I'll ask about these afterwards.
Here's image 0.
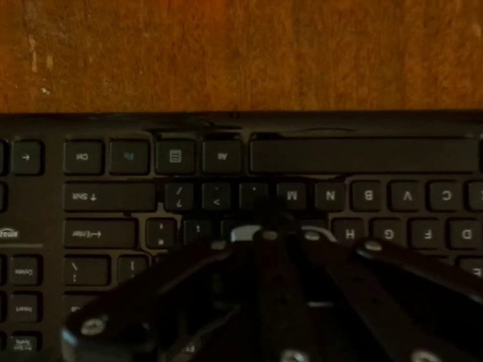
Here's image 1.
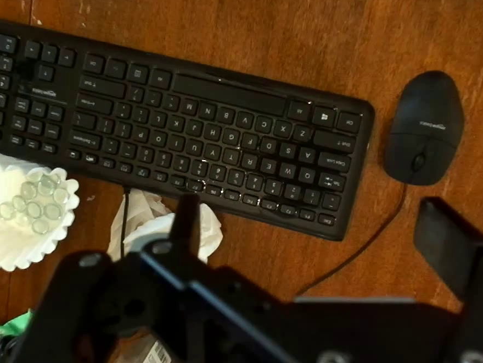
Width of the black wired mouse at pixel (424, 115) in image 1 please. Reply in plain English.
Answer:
A gripper closing on the black wired mouse at pixel (424, 115) in image 1 needs an opening of about 61 millimeters.
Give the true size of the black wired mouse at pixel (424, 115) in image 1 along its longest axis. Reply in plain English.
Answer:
The longest side of the black wired mouse at pixel (424, 115) in image 1 is approximately 106 millimeters.
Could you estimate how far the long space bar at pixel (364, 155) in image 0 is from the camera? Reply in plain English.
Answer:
The camera is separated from the long space bar at pixel (364, 155) in image 0 by 184 millimeters.
